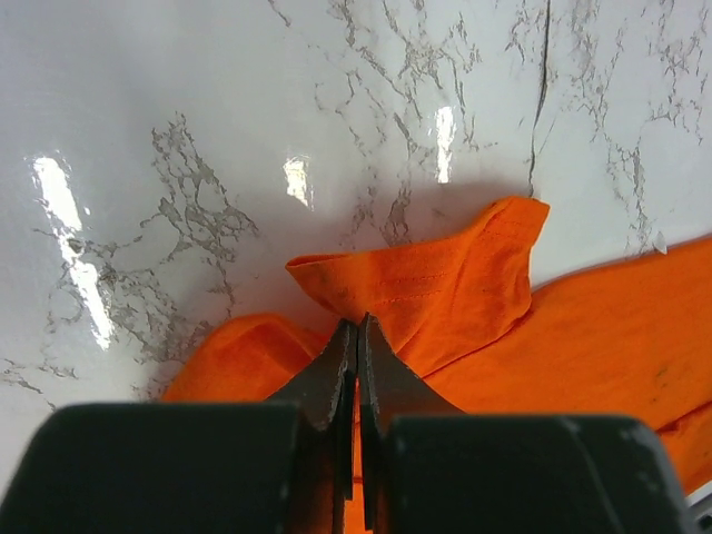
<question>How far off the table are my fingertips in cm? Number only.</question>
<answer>3.8</answer>
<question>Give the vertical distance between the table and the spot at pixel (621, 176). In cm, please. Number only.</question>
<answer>0.0</answer>
